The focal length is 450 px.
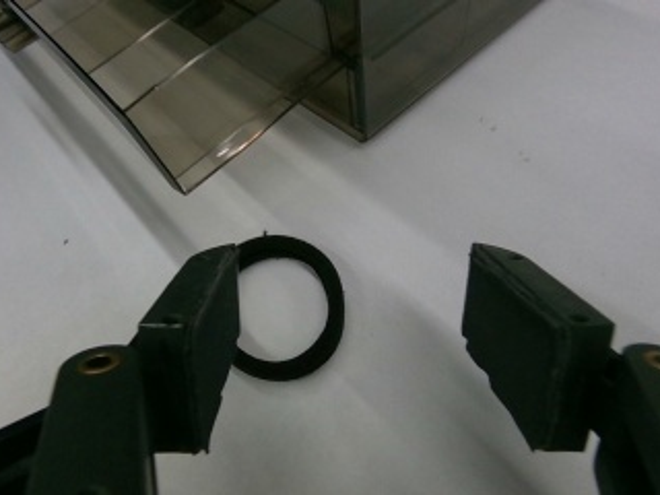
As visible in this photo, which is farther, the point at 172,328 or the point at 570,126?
the point at 570,126

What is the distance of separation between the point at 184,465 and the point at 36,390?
0.057 metres

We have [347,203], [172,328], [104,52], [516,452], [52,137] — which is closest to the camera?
[172,328]

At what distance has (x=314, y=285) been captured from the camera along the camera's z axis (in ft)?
0.472

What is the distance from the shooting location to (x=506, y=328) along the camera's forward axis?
3.24 inches

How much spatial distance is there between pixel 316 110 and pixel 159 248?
83 mm

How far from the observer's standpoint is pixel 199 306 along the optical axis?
7.2cm

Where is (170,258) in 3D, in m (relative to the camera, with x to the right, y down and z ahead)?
(-0.057, 0.004, 0.157)

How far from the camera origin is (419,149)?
0.557ft

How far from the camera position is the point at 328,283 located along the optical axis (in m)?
0.138

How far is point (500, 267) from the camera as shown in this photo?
0.286 feet

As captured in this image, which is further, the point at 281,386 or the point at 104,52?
the point at 104,52

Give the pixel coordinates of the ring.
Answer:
(333, 310)

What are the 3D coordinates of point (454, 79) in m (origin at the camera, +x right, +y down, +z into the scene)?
(0.052, -0.070, 0.187)

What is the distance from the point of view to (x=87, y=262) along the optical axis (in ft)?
0.526

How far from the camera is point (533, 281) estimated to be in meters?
0.080

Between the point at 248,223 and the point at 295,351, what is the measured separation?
2.05 inches

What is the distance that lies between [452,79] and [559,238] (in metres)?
0.083
